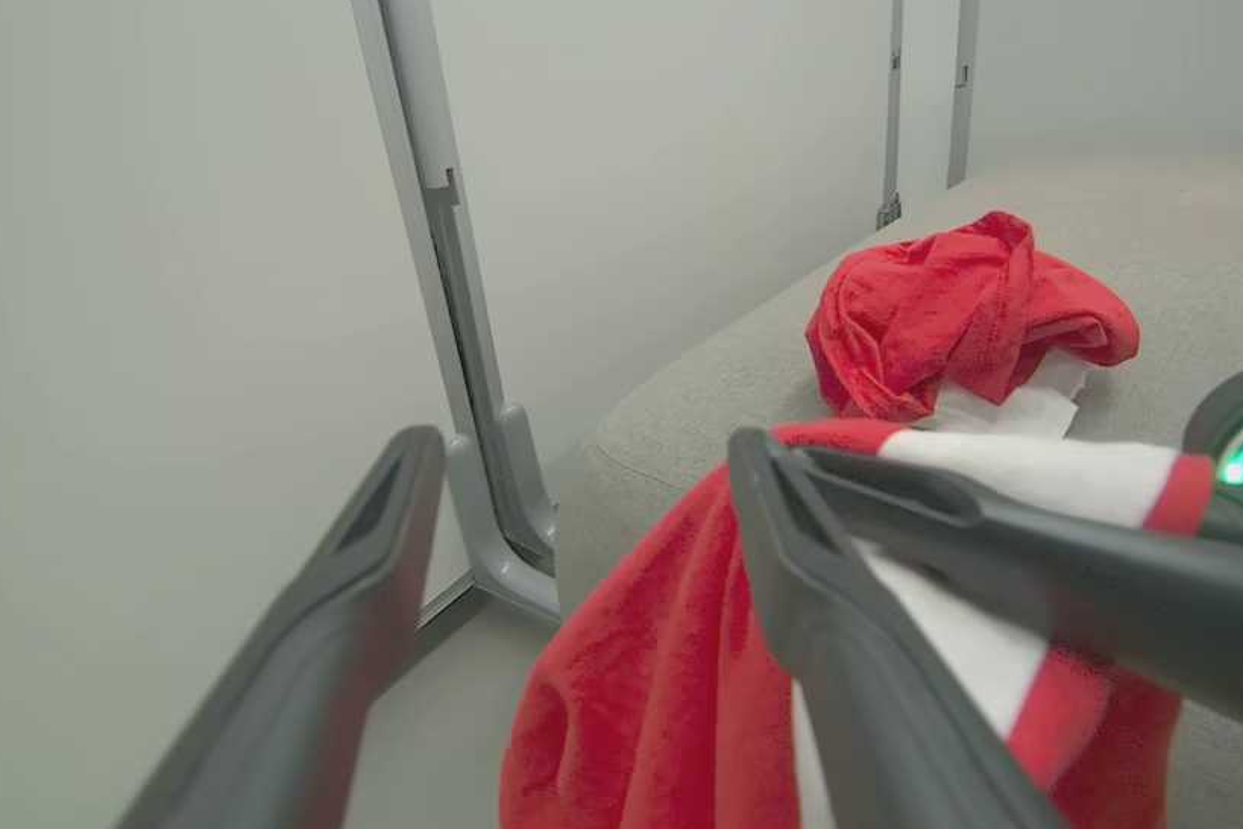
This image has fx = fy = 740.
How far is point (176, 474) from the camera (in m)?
0.57
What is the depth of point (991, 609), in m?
0.10
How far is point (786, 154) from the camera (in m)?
1.17
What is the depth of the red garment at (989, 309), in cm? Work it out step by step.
Real span ≈ 16.0 cm
Edge pixels: (813, 361), (1095, 279)
Apparent span = √((1095 − 813)² + (361 − 279)²) = 294 px
Distance = focal length × real span / apparent span = 740 × 16.0 / 294 = 40.3 cm
